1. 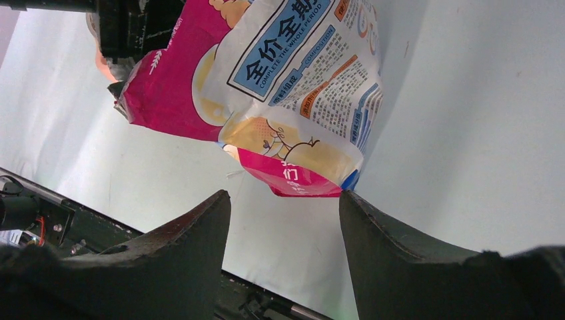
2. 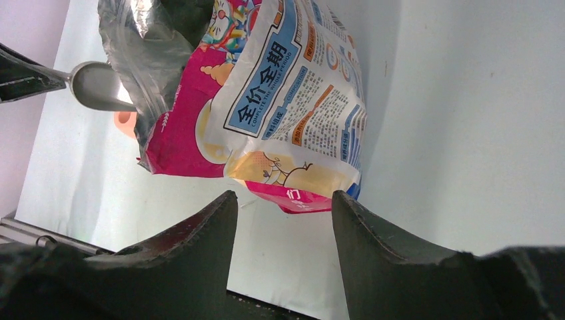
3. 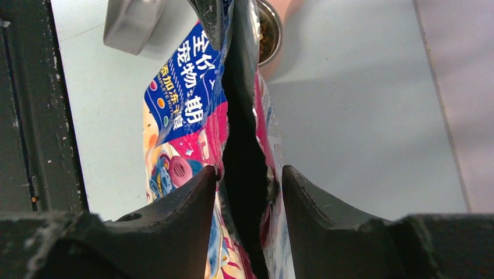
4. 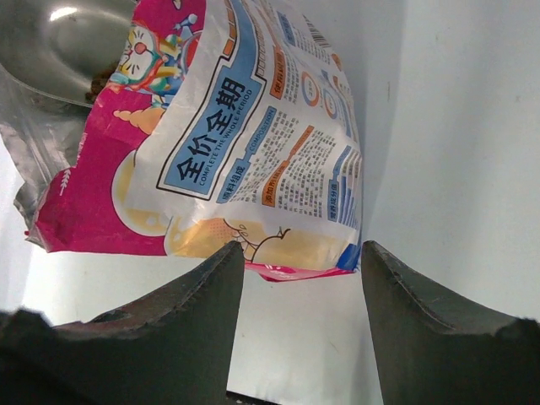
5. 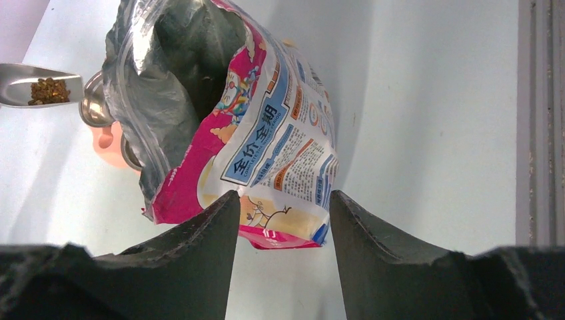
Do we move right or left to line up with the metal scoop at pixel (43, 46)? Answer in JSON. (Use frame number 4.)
{"estimate": "left"}
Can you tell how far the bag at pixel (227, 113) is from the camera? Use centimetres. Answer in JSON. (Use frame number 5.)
{"estimate_cm": 20.1}
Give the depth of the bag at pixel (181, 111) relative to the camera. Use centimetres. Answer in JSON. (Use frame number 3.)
{"estimate_cm": 20.6}
